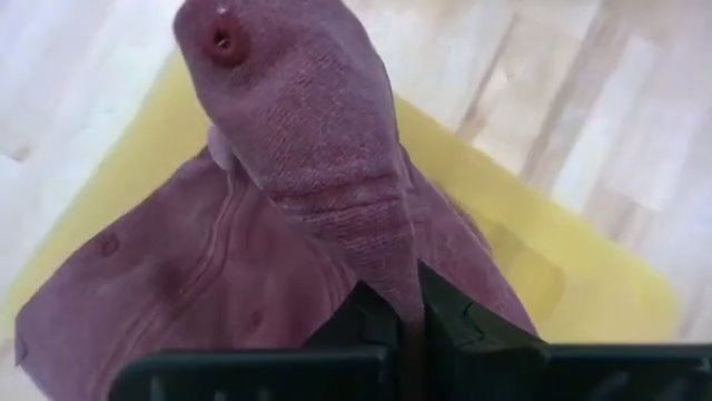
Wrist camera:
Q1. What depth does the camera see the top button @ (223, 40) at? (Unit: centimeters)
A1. 7.5 centimeters

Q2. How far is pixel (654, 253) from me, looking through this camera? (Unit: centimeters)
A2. 23.2 centimeters

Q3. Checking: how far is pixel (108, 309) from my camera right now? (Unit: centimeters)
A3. 13.6 centimeters

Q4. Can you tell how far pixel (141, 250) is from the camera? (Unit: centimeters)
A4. 14.4 centimeters

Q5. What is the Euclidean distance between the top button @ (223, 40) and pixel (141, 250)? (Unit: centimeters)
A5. 10.5 centimeters

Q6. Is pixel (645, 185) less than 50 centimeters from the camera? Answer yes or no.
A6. Yes

